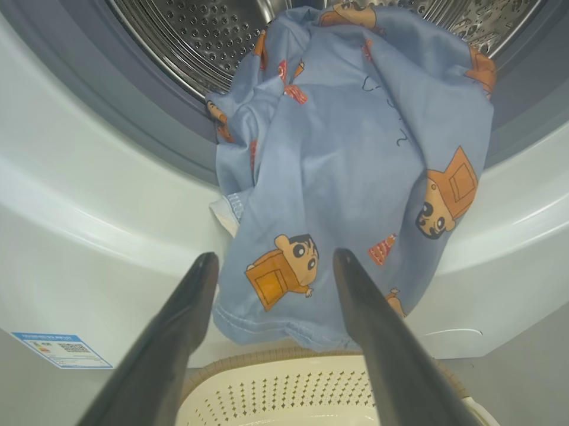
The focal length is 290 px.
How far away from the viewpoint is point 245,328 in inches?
6.45

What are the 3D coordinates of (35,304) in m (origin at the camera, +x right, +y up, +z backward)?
(-0.201, -0.074, -0.230)

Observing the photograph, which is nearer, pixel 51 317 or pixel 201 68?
pixel 51 317

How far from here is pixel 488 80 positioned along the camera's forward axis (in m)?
0.171

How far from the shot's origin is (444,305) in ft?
0.917

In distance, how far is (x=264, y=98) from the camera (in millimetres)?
170

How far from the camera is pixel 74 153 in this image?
0.525 ft

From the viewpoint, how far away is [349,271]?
88 mm

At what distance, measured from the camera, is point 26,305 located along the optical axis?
230mm

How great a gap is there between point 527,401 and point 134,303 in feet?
1.695

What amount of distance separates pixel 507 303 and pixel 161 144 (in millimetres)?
345

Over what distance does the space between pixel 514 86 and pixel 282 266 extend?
19.2 cm

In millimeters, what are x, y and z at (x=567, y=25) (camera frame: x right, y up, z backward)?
(172, 114, -164)

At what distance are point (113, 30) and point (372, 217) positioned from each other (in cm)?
18.8

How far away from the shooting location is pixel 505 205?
206 millimetres

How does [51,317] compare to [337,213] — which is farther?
[51,317]

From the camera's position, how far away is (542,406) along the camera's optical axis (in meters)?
0.387

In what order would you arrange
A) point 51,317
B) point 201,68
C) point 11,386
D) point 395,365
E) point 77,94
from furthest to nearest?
1. point 201,68
2. point 11,386
3. point 51,317
4. point 77,94
5. point 395,365

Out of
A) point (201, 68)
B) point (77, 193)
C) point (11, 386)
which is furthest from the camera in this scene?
point (201, 68)

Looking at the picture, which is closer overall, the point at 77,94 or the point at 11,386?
the point at 77,94

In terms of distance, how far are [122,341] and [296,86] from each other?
285 millimetres

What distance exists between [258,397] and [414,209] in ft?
0.918

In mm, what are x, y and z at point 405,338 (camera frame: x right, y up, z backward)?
(27, -29, -67)
